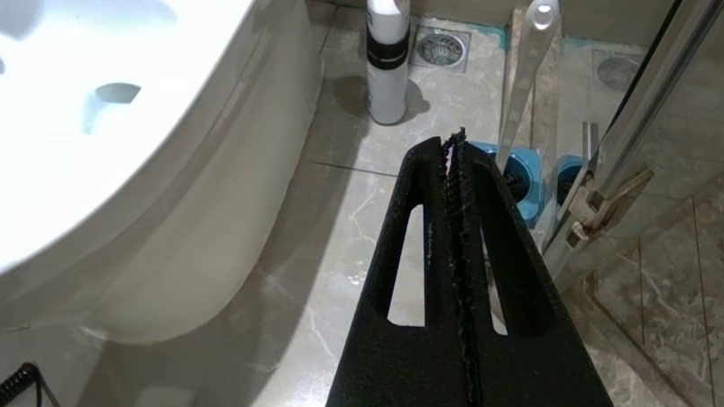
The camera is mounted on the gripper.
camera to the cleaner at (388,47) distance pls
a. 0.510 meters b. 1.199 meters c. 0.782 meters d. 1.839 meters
c. 0.782 meters

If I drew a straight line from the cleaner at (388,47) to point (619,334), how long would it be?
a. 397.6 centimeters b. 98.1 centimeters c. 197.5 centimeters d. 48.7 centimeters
d. 48.7 centimeters

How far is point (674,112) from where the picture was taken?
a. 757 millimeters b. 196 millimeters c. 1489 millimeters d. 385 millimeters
d. 385 millimeters

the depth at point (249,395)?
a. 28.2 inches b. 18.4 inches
a. 28.2 inches

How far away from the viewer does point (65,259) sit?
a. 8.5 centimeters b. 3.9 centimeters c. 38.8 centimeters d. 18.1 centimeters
c. 38.8 centimeters

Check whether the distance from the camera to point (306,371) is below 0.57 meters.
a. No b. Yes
a. No

